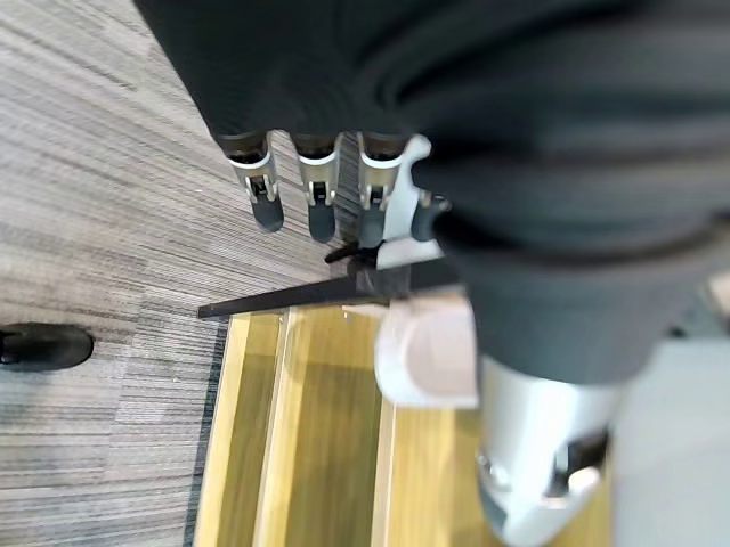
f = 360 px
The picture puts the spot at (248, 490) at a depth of 0.540 meters.
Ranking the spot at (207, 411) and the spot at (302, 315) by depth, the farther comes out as the spot at (207, 411).
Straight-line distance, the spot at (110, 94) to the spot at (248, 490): 0.659 meters.
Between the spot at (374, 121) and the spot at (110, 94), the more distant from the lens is the spot at (110, 94).
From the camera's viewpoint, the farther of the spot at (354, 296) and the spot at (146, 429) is the spot at (146, 429).
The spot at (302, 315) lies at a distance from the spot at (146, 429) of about 0.348 meters.
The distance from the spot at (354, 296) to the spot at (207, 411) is 0.467 meters.
